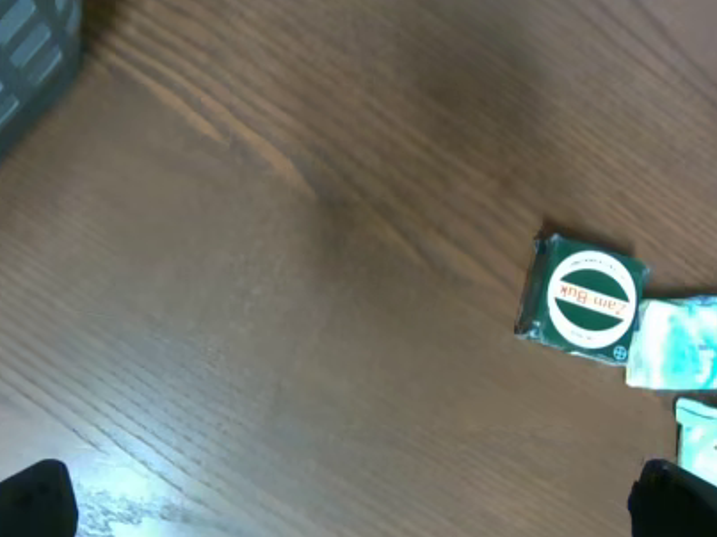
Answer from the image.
Should you shift left or right to be lined up with the teal packet at (692, 352)?
a. left
b. right
b
How far in front of the end effector tip, along its axis, is the teal packet at (692, 352)?
a. 21cm
b. 30cm
a
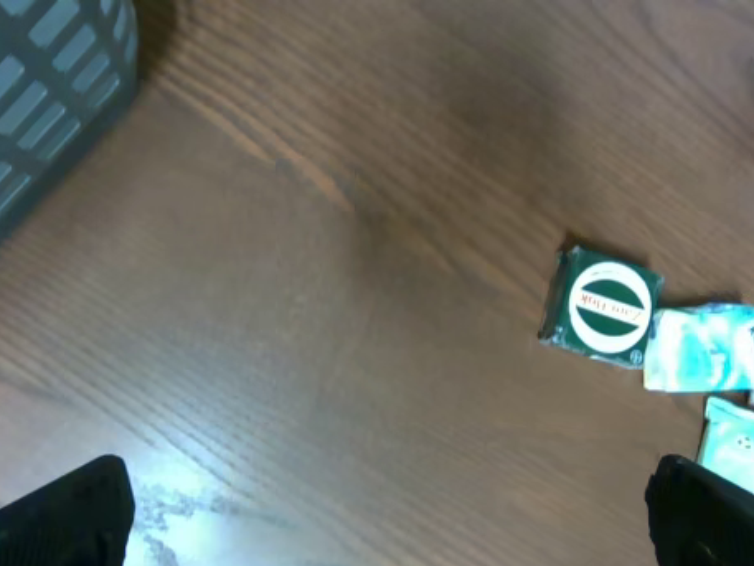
Should you shift left or right to be lined up with the green packet at (603, 289)?
a. right
b. left
a
How far in front of the end effector tip, along its axis, is the green packet at (603, 289)?
a. 74cm
b. 13cm
c. 23cm
d. 41cm
c
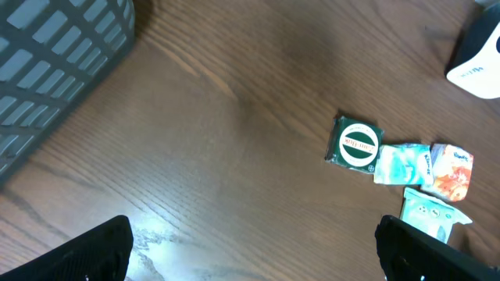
Should you shift left or right to be lined up with the green box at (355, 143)?
a. left
b. right
b
How far in front of the end effector tip, along its axis, is the green box?
a. 22cm
b. 46cm
c. 32cm
a
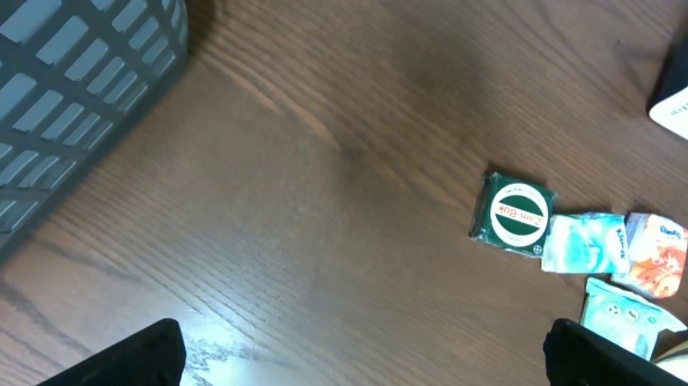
Should you shift left or right to be lined up with the teal packet at (621, 317)?
a. left
b. right
b
How far in front of the end effector tip, along its axis, is the teal packet at (621, 317)?
a. 20cm
b. 12cm
a
